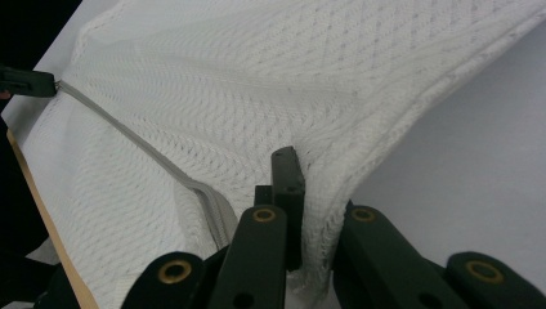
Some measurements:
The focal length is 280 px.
<question>Need to know the nearer one: the spot at (465, 94) or the zipper near (131, 135). Answer in a sentence.</question>
<answer>In the comparison between the spot at (465, 94) and the zipper near (131, 135), the closer to the camera is the spot at (465, 94).</answer>
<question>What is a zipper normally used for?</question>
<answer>A zipper is normally used to open and close an opening in fabric, such as that of a bag or garment.</answer>
<question>For the spot at (502, 231) and the spot at (242, 49), whose distance to the camera is larger? Answer in a sentence.</question>
<answer>In terms of distance to the camera, between the spot at (502, 231) and the spot at (242, 49) the larger belongs to the spot at (242, 49).</answer>
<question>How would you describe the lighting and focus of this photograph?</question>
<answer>The lighting is somewhat dim and the focus is slightly soft, although the main shapes remain clear.</answer>
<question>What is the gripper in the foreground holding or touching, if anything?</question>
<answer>The gripper is grasping a white mesh fabric item between its fingers.</answer>
